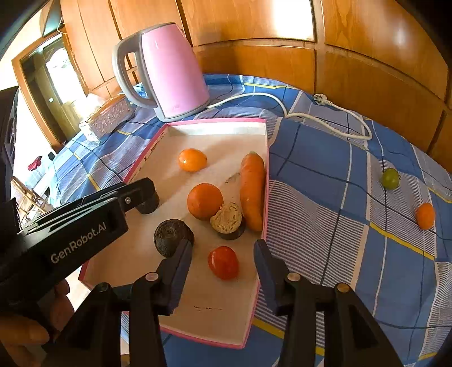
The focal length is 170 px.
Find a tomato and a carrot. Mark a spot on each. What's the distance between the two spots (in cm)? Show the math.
Tomato: at (223, 262), depth: about 14.2 cm
Carrot: at (253, 192), depth: about 18.0 cm
Difference in the image plane: about 6.9 cm
Depth difference = 18.0 - 14.2 = 3.8 cm
Distance = sqrt(difference in the image plane^2 + depth difference^2) = sqrt(6.9^2 + 3.8^2) = 7.9 cm
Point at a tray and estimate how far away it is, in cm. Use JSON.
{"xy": [215, 121], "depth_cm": 27.7}
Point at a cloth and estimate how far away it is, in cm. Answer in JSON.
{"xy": [325, 212], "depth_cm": 17.9}
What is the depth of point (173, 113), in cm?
35.1
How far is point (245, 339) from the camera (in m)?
0.093
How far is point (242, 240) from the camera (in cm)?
17.1
